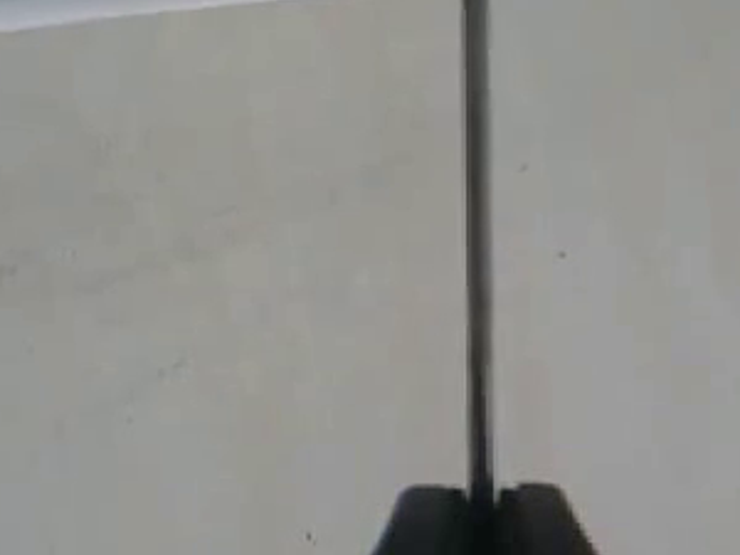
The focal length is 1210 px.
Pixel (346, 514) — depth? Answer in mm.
247 millimeters.

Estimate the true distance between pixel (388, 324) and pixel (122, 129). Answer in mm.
67 millimeters or so.

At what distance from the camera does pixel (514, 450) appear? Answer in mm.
Around 270 millimeters.

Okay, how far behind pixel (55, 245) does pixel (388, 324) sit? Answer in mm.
My estimate is 38 millimeters.

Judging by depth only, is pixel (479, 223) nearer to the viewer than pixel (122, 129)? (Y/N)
N

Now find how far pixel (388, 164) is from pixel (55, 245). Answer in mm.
Roughly 69 millimeters.

